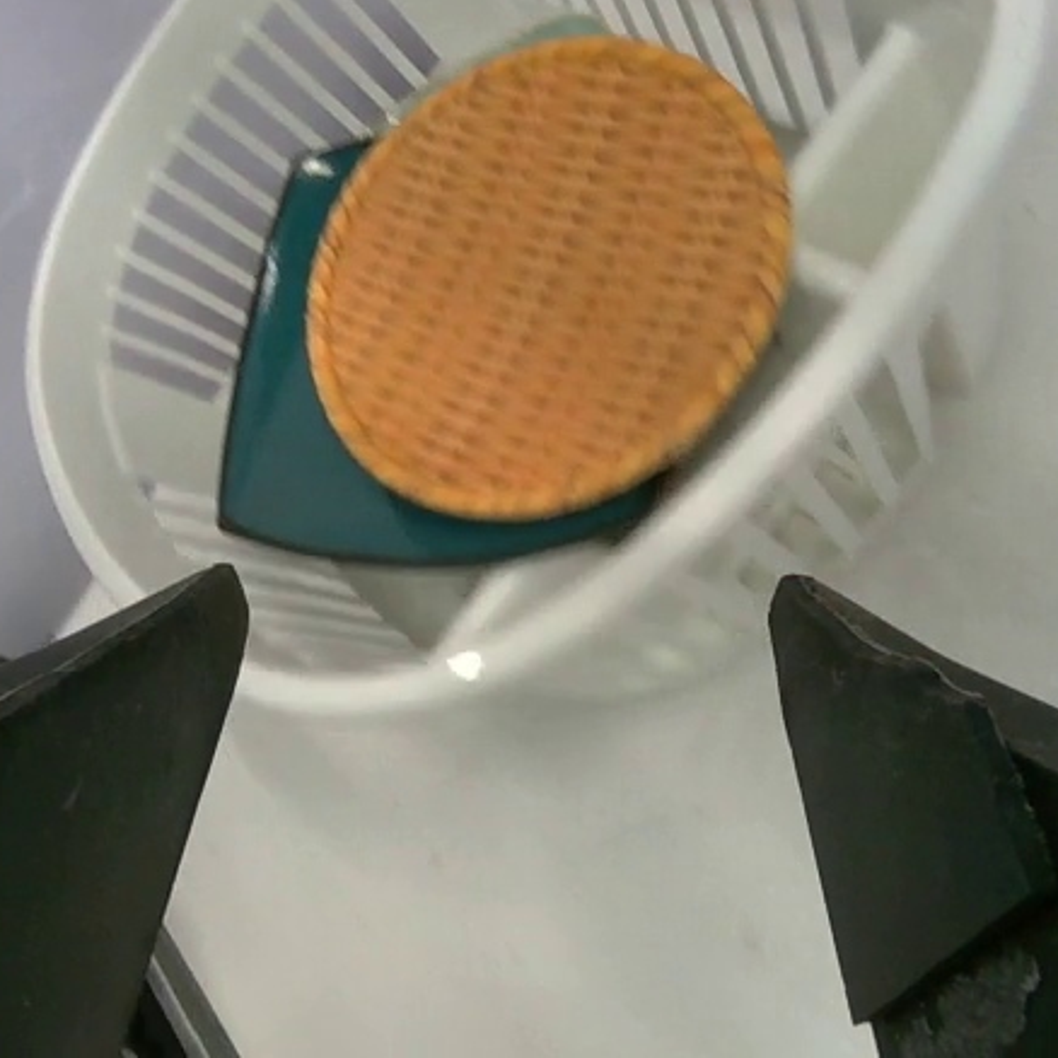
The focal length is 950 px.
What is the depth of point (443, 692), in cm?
24.2
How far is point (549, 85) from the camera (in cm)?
34.8
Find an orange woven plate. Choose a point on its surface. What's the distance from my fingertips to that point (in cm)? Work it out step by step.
Where the fingertips would meet: pixel (504, 598), depth ≈ 14.9 cm
Orange woven plate: pixel (544, 274), depth ≈ 33.5 cm
Ahead = object depth - fingertip depth = 33.5 - 14.9 = 18.6 cm
Right of the fingertips ≈ 0.6 cm
Down from the fingertips ≈ -9.4 cm
Straight-line distance = √(ahead² + right² + down²) = √(18.6² + 0.6² + (-9.4)²) = 20.8 cm
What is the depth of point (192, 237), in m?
0.500
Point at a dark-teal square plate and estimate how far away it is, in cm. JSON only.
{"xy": [288, 464], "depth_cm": 35.6}
